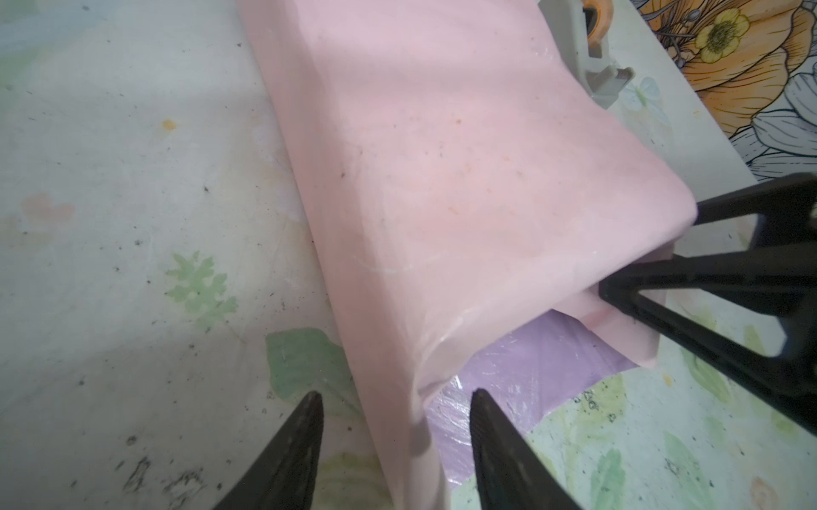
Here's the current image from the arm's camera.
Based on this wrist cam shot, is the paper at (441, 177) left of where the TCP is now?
no
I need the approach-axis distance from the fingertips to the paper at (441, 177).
About 3.1 cm along the axis.
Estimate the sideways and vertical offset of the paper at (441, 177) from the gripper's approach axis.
It's 1.5 cm to the right and 6.5 cm up in the gripper's frame.
